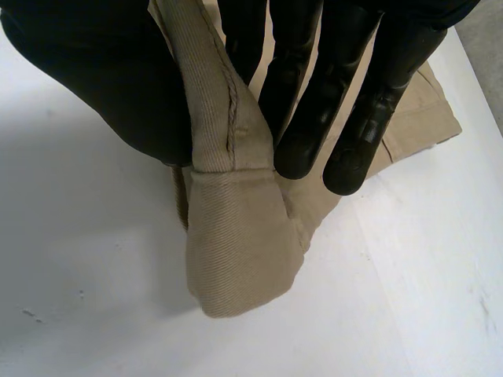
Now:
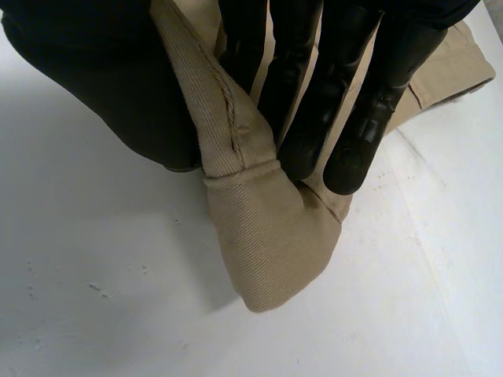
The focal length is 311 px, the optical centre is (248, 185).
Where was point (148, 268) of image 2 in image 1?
[85, 292]
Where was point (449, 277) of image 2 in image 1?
[400, 291]
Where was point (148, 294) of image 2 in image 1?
[84, 318]
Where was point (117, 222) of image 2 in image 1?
[55, 249]
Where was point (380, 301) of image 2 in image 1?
[325, 318]
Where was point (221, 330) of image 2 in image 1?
[157, 350]
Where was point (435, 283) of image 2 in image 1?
[385, 298]
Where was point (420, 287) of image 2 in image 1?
[368, 302]
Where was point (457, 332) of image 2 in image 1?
[404, 344]
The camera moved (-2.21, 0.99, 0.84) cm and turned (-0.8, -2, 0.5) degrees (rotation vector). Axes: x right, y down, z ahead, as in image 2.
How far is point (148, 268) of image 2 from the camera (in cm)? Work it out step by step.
Match in image 1: (85, 292)
Lens distortion: small
With the camera's turn undone = (85, 292) rotated by (0.8, 2, -0.5) degrees = (100, 287)
Disparity in x = 100 - 148 = -48 px
Pixels from centre = 100 - 248 = -148 px
Depth = (focal length × move right - pixels from centre × move ahead) / disparity = (311 × (-2.21) - (-148) × 0.84) / (-48) = (-687.31 - (-124.32)) / (-48) = -562.99 / (-48) = 11.7 cm
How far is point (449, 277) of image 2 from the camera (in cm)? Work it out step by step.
Match in image 1: (400, 291)
Lens distortion: small
With the camera's turn undone = (400, 291) rotated by (0.8, 2, -0.5) degrees = (414, 287)
Disparity in x = 414 - 449 = -35 px
Pixels from centre = 414 - 248 = 166 px
Depth = (focal length × move right - pixels from centre × move ahead) / disparity = (311 × (-2.21) - 166 × 0.84) / (-35) = (-687.31 - 139.44) / (-35) = -826.75 / (-35) = 23.6 cm
